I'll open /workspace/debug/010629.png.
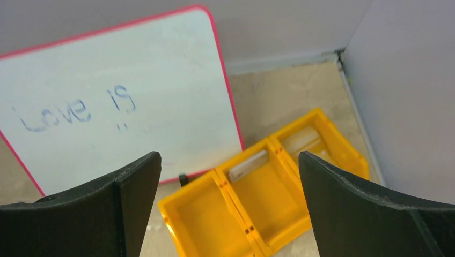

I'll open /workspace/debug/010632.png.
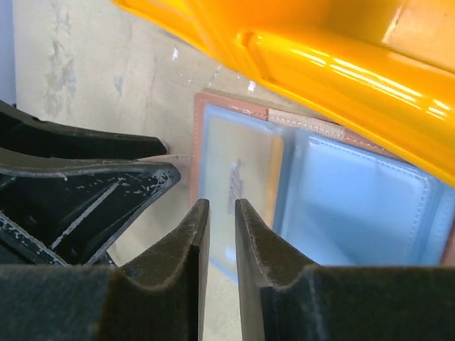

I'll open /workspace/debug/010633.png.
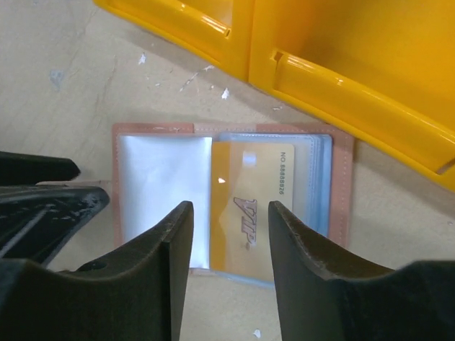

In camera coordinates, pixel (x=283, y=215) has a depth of 118mm.
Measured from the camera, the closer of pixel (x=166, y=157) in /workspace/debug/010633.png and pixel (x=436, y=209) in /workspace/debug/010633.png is pixel (x=436, y=209) in /workspace/debug/010633.png.
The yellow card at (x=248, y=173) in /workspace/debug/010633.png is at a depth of 192mm.
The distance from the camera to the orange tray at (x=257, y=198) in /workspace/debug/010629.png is 482mm.
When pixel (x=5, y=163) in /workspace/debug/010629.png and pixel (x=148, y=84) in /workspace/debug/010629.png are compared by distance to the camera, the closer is pixel (x=148, y=84) in /workspace/debug/010629.png.
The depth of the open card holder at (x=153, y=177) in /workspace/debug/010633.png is 209mm.
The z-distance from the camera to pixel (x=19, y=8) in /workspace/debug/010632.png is 469mm.
